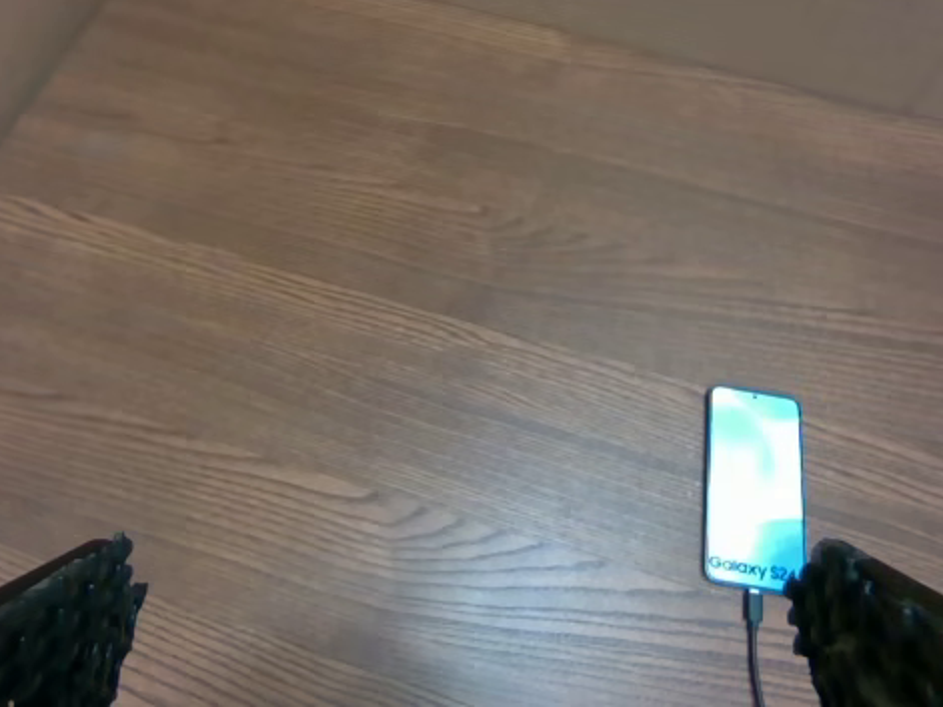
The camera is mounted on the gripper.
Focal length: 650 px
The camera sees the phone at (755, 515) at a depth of 50.4 cm.
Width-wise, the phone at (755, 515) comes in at 7.8 cm.
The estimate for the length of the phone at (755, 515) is 15.7 cm.
